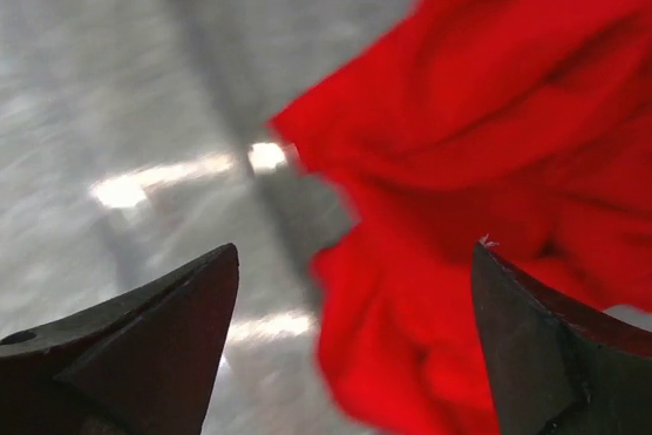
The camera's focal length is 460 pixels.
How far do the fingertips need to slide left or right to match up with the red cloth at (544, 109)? Estimate: 0.078 meters to the right.
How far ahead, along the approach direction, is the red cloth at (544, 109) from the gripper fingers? The red cloth at (544, 109) is 0.069 meters ahead.
